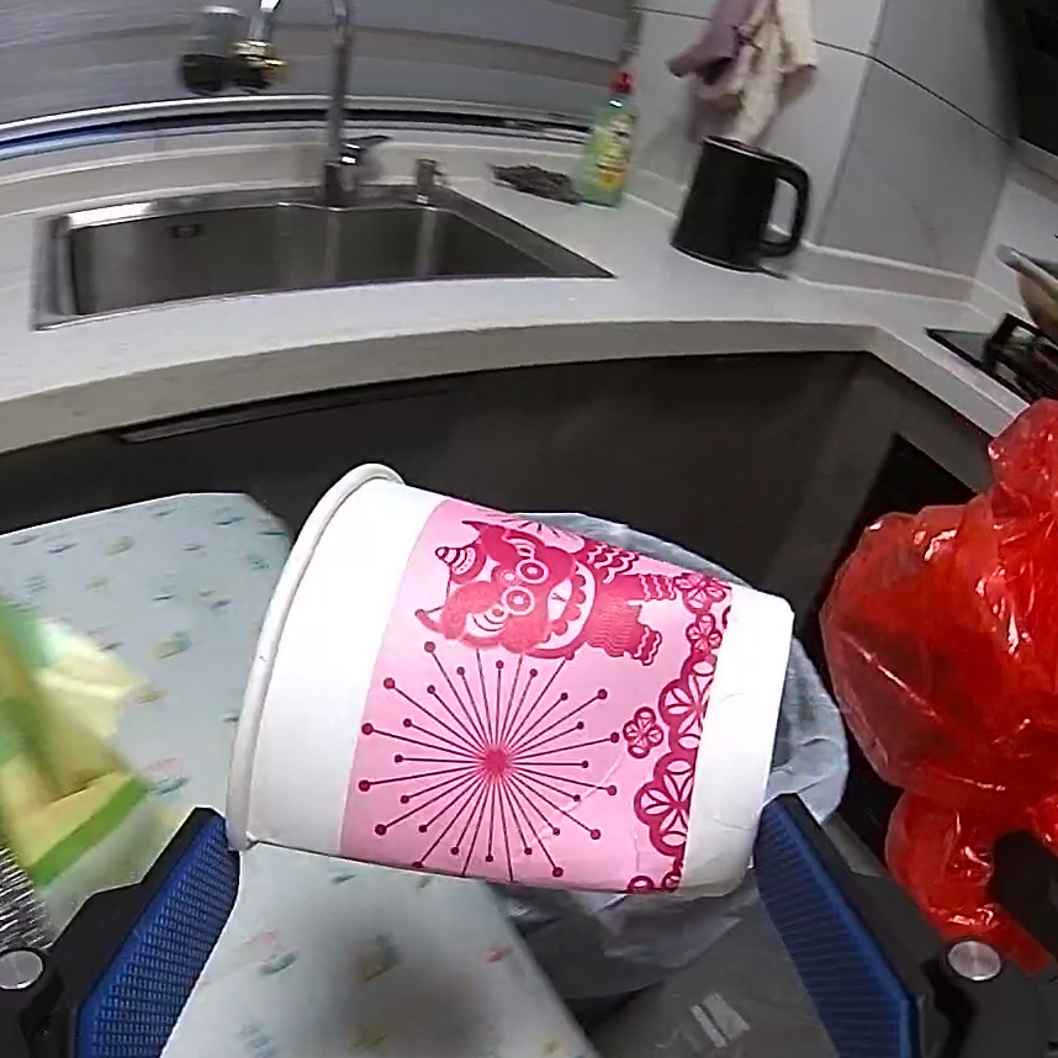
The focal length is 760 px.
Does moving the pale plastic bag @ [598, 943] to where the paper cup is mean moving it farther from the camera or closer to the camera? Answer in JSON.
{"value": "closer"}
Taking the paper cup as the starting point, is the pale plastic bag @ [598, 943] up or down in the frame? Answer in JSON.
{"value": "down"}
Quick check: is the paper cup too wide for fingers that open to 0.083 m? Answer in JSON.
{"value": false}
